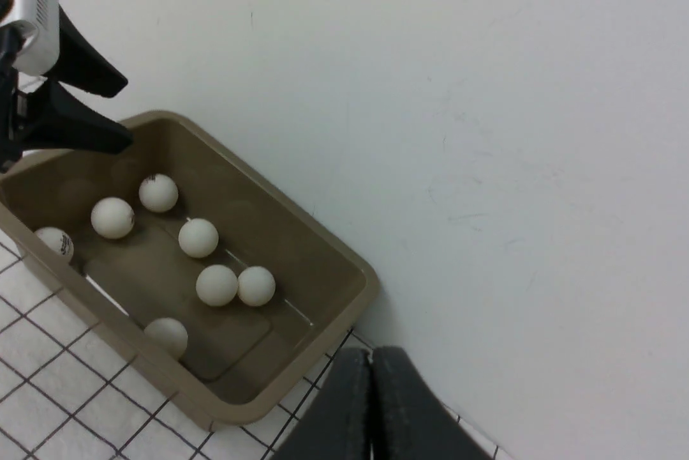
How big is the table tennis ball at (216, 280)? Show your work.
True size ≈ 4.0 cm
Opposite edges: (216, 265), (216, 306)
Size in pixels = 306 − 265 = 41 px
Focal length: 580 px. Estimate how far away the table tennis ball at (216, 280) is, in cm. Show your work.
Depth = focal length × true size / size in pixels = 580 × 4.0 / 41 = 56.6 cm
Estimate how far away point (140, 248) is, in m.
0.602
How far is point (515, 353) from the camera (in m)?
0.546
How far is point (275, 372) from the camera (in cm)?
56.3
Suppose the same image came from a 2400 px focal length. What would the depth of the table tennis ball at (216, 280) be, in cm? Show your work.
Depth = focal length × true size / size in pixels = 2400 × 4.0 / 41 = 234.1 cm
